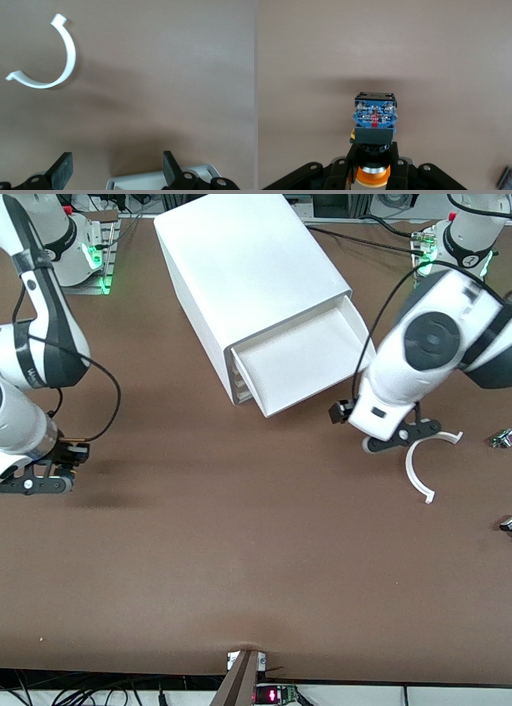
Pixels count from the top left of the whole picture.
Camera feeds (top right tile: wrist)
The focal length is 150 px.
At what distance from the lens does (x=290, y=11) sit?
25.0 centimetres

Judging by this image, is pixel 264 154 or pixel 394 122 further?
pixel 264 154

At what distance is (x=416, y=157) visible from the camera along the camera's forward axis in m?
0.32

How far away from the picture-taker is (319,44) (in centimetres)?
26.3

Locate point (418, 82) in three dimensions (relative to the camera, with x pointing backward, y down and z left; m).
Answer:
(-0.290, -0.024, -0.062)

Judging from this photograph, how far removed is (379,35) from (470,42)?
0.560 ft

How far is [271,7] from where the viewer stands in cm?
24.7

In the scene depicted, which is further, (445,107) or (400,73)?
(445,107)

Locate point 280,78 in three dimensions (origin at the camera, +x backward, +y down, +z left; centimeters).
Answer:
(-26.8, -3.0, 18.7)

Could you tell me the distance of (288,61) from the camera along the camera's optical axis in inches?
10.39

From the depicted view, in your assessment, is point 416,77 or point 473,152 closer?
point 416,77

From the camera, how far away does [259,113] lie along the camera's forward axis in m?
0.28

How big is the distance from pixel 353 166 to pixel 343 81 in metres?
0.18

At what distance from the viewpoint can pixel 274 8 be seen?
0.811 ft

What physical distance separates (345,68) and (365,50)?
4.6 centimetres

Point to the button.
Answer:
[374, 119]

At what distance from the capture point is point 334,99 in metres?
0.28

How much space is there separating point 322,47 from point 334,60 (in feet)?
0.10
